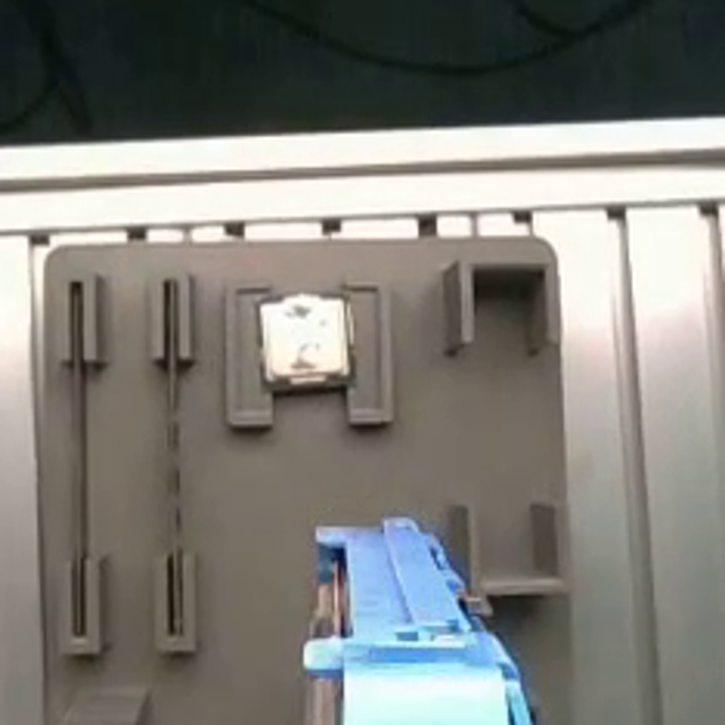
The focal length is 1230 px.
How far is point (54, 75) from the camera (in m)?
1.36
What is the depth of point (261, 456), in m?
0.49
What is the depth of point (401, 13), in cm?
138.2
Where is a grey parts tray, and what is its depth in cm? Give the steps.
Location: (252, 395)
Edge pixels: (44, 524), (562, 507)
Size in pixels = √((562 - 44)² + (524 - 507)²) = 518 px
Actual size ≈ 20.1 cm
Distance = focal length · actual size / size in pixels = 1230 · 20.1 / 518 = 47.7 cm
